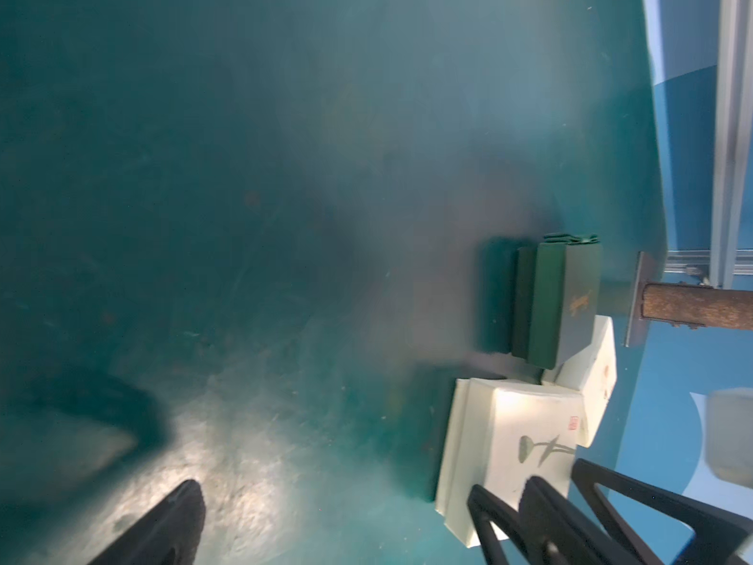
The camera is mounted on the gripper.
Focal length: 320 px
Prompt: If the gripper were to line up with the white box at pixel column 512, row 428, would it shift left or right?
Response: right

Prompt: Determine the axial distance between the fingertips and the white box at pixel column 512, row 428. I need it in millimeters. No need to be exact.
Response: 72mm

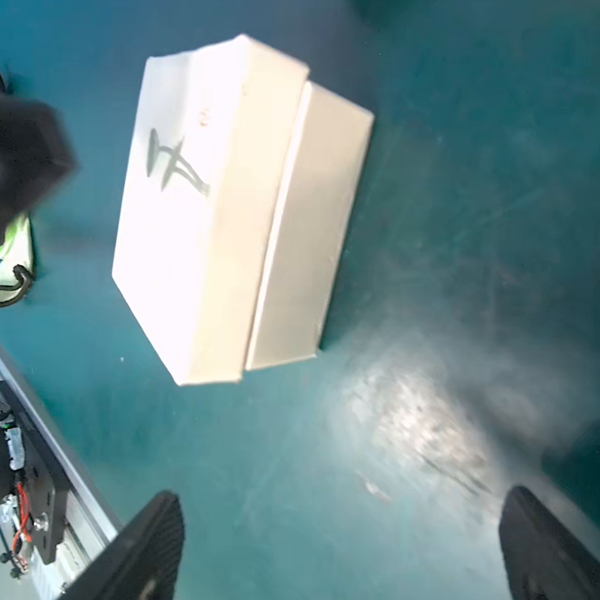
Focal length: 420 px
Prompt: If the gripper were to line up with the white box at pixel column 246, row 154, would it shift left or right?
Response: left

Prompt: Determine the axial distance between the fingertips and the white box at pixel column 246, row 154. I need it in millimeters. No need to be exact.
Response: 55mm

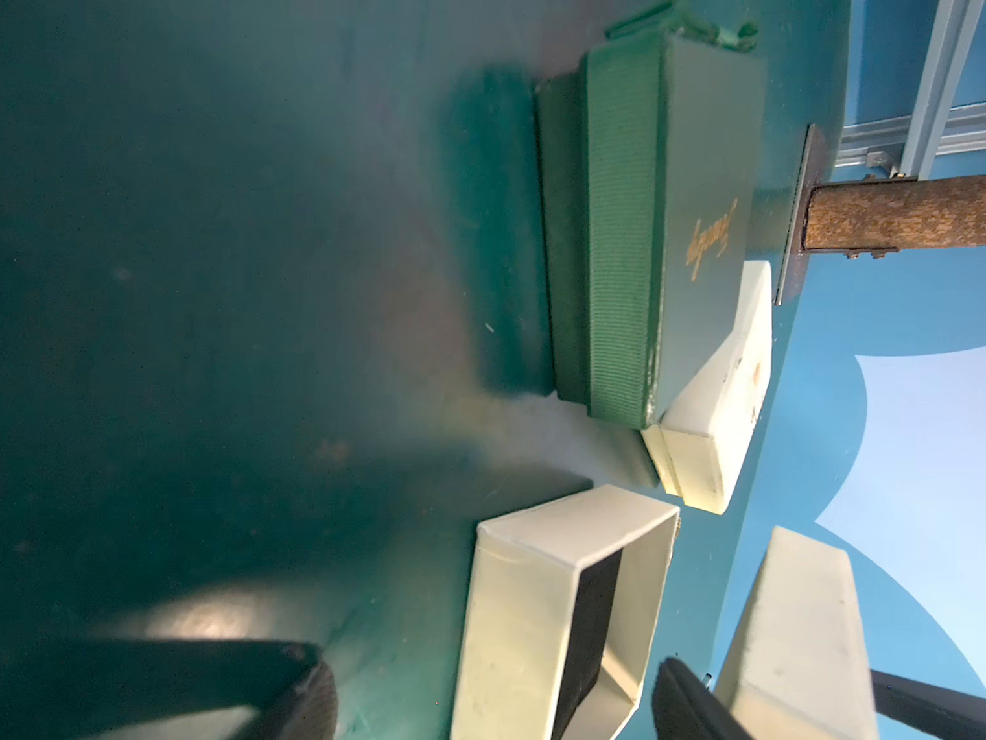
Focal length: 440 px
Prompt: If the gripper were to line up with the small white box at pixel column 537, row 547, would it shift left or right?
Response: right

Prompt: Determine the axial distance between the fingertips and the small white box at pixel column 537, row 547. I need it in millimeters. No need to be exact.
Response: 26mm

